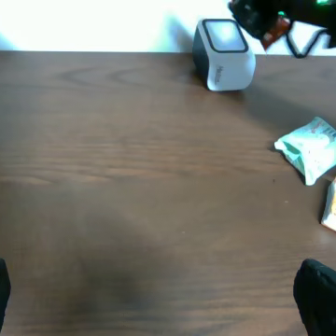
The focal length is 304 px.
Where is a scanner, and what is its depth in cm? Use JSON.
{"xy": [224, 57], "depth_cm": 48.8}
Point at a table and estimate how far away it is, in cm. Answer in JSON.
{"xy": [110, 187], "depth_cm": 36.7}
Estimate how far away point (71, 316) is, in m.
0.266
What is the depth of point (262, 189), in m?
0.390
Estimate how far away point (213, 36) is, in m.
0.507
